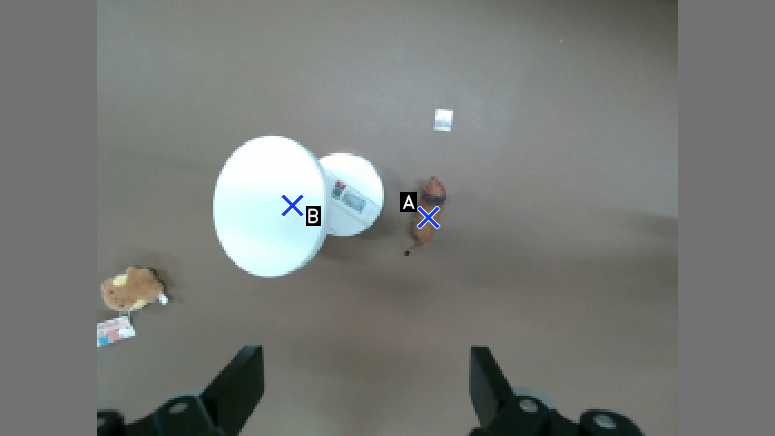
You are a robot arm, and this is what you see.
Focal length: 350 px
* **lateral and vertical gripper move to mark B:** 6.7 cm left, then 6.6 cm up.
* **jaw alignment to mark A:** 6.2 cm right, then 4.1 cm up.
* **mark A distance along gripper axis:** 31.8 cm.
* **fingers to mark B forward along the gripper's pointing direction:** 12.0 cm.
